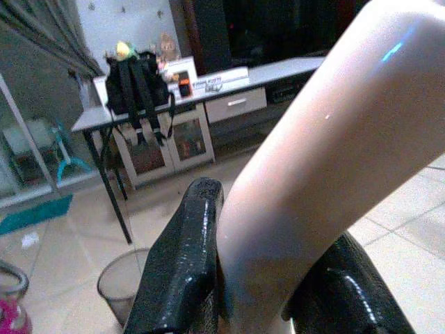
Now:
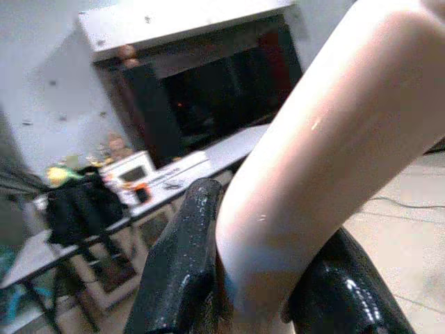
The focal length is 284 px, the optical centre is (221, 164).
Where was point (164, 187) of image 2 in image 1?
[204, 90]
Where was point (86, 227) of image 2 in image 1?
[139, 101]
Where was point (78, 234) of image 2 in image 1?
[132, 105]
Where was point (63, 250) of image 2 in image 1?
[118, 116]
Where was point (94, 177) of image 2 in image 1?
[151, 62]
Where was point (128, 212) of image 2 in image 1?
[173, 100]
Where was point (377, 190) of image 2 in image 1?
on the gripper
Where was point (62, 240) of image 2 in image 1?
[118, 108]
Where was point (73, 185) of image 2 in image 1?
[134, 62]
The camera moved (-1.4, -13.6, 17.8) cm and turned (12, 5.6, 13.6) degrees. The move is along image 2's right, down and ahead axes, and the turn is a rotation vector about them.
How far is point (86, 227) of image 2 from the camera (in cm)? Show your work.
Same point in image 1: (139, 101)
Lens distortion: small
Corrected for the turn = (139, 101) rotated by (-12, -5.6, -13.6) degrees = (104, 184)
Shift in y = 184 − 227 = -43 px
Pixels from centre = 184 − 164 = 20 px
Depth = (focal length × move down − pixels from centre × move ahead) ÷ shift = (284 × (-13.6) − 20 × 17.8) ÷ (-43) = (-3862.4 − 356) ÷ (-43) = -4218.4 ÷ (-43) = 98.1 cm
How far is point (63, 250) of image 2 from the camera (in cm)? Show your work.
Same point in image 1: (118, 116)
Lens distortion: small
Corrected for the turn = (118, 116) rotated by (-12, -5.6, -13.6) degrees = (84, 205)
Shift in y = 205 − 250 = -45 px
Pixels from centre = 205 − 164 = 41 px
Depth = (focal length × move down − pixels from centre × move ahead) ÷ shift = (284 × (-13.6) − 41 × 17.8) ÷ (-45) = (-3862.4 − 729.8) ÷ (-45) = -4592.2 ÷ (-45) = 102.0 cm
